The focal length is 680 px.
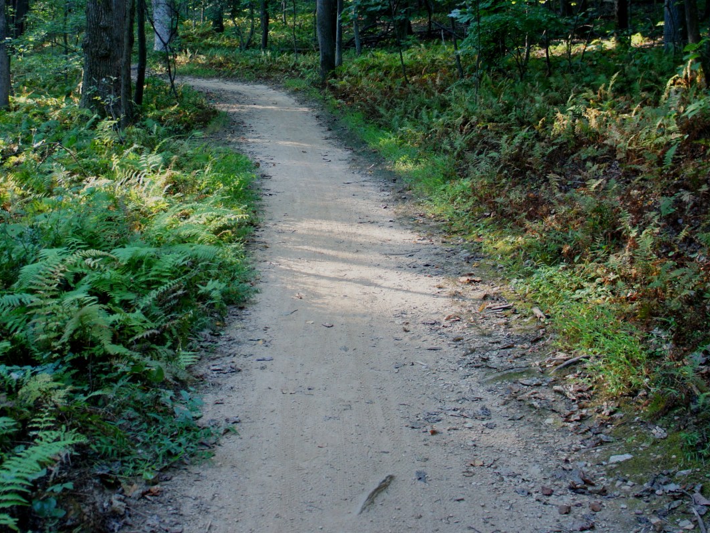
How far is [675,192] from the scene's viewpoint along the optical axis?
8703mm

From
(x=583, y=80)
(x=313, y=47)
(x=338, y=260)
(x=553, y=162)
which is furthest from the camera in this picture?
(x=313, y=47)

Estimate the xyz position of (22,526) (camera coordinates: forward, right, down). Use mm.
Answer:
(3770, -1922, 1501)

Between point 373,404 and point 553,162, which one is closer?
point 373,404

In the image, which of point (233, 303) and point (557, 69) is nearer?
point (233, 303)

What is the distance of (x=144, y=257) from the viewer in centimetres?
761

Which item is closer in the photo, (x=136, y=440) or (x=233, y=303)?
(x=136, y=440)

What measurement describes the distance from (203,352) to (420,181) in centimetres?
730

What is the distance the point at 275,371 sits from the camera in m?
6.39

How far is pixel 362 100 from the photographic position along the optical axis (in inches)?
776

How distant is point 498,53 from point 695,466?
45.4ft

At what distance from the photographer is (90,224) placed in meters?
8.09

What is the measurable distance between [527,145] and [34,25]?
1757 cm

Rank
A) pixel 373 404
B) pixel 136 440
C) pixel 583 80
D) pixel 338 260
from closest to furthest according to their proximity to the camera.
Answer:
pixel 136 440, pixel 373 404, pixel 338 260, pixel 583 80

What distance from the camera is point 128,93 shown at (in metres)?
16.3

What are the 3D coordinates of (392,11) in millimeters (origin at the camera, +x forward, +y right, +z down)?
(20542, 1079, -7641)

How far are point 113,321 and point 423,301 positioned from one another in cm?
365

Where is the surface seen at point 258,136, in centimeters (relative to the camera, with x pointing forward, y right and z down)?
(1776, -257, -342)

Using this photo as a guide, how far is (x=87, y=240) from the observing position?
26.2 ft

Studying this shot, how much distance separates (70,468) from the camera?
4.34 m

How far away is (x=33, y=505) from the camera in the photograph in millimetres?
3877

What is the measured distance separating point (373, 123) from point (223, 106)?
6.55m

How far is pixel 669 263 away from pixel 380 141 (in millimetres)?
9752
